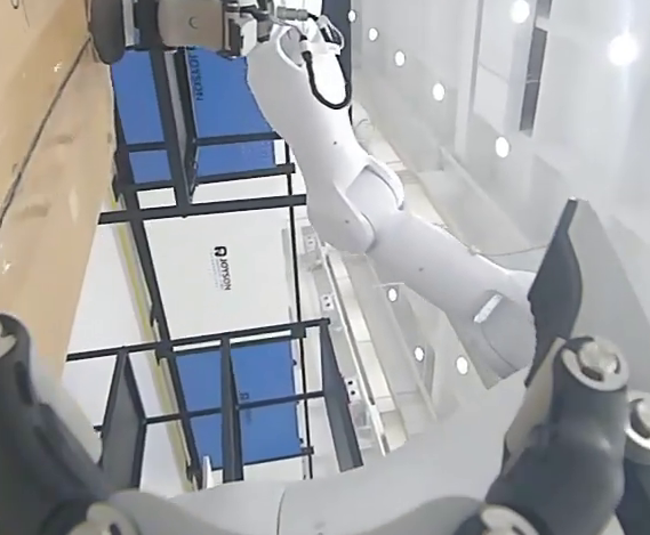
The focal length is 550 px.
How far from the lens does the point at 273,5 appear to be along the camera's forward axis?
0.44 meters

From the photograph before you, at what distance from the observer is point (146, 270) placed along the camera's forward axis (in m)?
3.38

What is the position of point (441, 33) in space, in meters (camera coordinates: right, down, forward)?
(1.312, -2.595, 5.844)

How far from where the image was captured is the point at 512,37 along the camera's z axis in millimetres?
5149

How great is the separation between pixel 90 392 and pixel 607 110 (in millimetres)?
4623

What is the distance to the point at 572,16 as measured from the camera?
4.67m

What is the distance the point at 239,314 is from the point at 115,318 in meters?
0.83

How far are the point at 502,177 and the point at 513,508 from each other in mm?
6056

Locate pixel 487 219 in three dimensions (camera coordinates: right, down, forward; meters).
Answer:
(1.744, -0.518, 5.950)

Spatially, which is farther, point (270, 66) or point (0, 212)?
point (270, 66)

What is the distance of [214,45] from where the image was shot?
0.39 m

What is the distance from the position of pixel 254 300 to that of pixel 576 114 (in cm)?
347.9

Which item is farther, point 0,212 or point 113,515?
point 0,212

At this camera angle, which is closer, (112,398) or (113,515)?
(113,515)

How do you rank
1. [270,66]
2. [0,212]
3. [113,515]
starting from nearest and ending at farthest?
1. [113,515]
2. [0,212]
3. [270,66]

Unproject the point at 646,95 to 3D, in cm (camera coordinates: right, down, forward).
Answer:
(267.9, -141.9, 443.9)

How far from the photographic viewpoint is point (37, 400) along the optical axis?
0.247ft

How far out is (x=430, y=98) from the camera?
6269 mm

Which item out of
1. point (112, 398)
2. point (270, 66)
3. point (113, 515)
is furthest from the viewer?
point (112, 398)

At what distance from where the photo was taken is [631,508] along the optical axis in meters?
0.08

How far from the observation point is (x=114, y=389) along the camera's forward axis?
1.60 meters

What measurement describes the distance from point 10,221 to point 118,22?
22.7 cm

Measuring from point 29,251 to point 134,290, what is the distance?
3.44 metres
